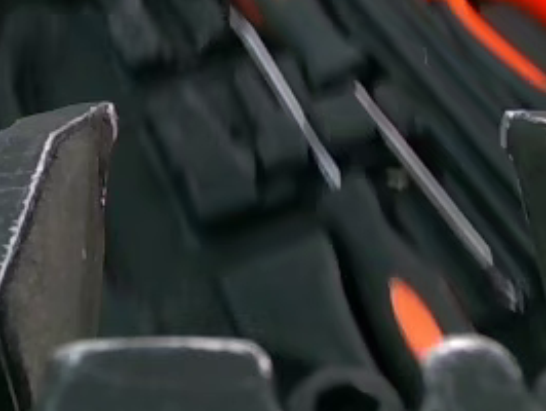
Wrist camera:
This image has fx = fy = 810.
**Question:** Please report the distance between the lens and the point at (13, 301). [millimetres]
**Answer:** It's roughly 63 mm from the lens.

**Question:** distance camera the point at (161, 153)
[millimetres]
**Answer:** I'd say 265 mm.

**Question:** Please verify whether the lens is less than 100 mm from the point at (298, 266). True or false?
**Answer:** false

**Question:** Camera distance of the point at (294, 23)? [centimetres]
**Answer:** Close to 28.4 cm.

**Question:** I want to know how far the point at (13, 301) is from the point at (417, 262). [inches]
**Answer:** Somewhere around 7.0 in.

